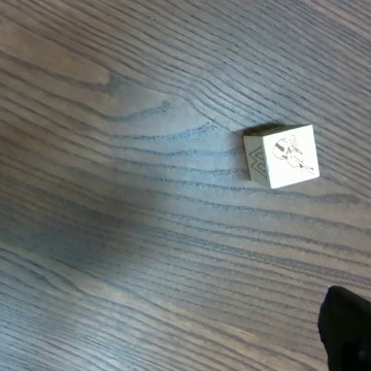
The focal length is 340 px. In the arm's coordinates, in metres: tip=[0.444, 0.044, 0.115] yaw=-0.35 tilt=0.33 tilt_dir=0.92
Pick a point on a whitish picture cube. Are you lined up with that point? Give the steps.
Whitish picture cube: pixel (282, 156)
Where the gripper would land: (120, 212)
Error right in the image: about 0.090 m
Error up in the image: about 0.038 m
Image right, in the arm's axes = (cos(yaw), sin(yaw)) = (cos(-0.35), sin(-0.35)) = (0.939, -0.343)
Image up, in the arm's axes = (-sin(yaw), cos(yaw)) = (0.343, 0.939)
Move = error right * image right + error up * image up = 0.090 * (0.939, -0.343) + 0.038 * (0.343, 0.939) = (0.098, 0.005) m
Goal = tip + move = (0.444, 0.044) + (0.098, 0.005) = (0.542, 0.049) m
Distance to move = sqrt(0.098^2 + 0.005^2) = 0.098 m
Lined up (within 0.02 m)? 0.098 >= 0.02, so no
